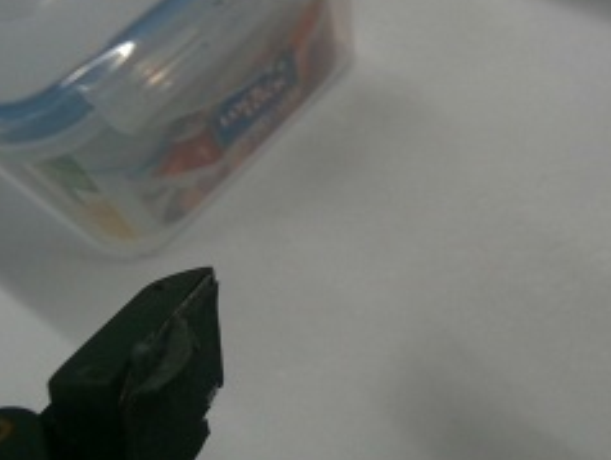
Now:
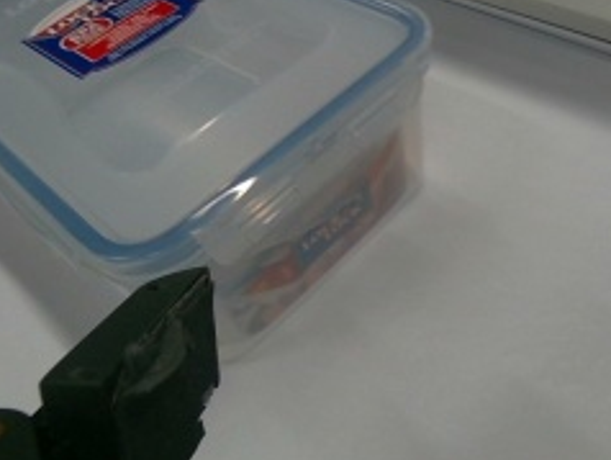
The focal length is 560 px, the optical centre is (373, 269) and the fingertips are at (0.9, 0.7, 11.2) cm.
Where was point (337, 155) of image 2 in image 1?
[253, 7]
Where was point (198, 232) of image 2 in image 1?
[88, 89]
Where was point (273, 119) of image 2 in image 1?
out of view
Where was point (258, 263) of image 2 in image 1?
[168, 137]
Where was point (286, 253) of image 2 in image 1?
[201, 128]
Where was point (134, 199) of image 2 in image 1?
[4, 51]
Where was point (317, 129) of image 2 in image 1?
out of view
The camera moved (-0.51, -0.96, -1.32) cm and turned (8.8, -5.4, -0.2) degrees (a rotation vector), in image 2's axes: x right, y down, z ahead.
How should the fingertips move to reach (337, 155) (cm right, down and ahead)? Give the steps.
Match in image 1: (253, 7)
Lens distortion: small
With the camera's turn undone = (253, 7) rotated by (-8.8, 5.4, 0.2) degrees = (313, 108)
Parallax in y = 108 - 155 = -47 px
Pixels from centre = 108 - 269 = -161 px
Depth = (focal length * move down - pixels from centre * move ahead) / parallax = (560 * (-0.96) - (-161) * (-1.32)) / (-47) = (-537.6 - 212.52) / (-47) = -750.12 / (-47) = 16.0 cm
Right of the camera = (x - centre x) * depth / focal length = (337 - 373) * 16.0 / 560 = -1.0 cm
Down from the camera = (y - centre y) * depth / focal length = (155 - 269) * 16.0 / 560 = -3.3 cm
Offset = (right, down, depth) - fingertips = (-1.0, -3.3, 16.0) - (0.9, 0.7, 11.2) = (-1.9, -4.0, 4.8) cm
Is that point where the fingertips would close? no
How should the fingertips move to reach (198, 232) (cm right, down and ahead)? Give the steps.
Match in image 1: (88, 89)
Lens distortion: small
With the camera's turn undone = (88, 89) rotated by (-8.8, 5.4, 0.2) degrees = (161, 185)
Parallax in y = 185 - 232 = -47 px
Pixels from centre = 185 - 269 = -84 px
Depth = (focal length * move down - pixels from centre * move ahead) / parallax = (560 * (-0.96) - (-84) * (-1.32)) / (-47) = (-537.6 - 110.88) / (-47) = -648.48 / (-47) = 13.8 cm
Right of the camera = (x - centre x) * depth / focal length = (198 - 373) * 13.8 / 560 = -4.3 cm
Down from the camera = (y - centre y) * depth / focal length = (232 - 269) * 13.8 / 560 = -0.9 cm
Offset = (right, down, depth) - fingertips = (-4.3, -0.9, 13.8) - (0.9, 0.7, 11.2) = (-5.2, -1.6, 2.6) cm
Is that point where the fingertips would close? no
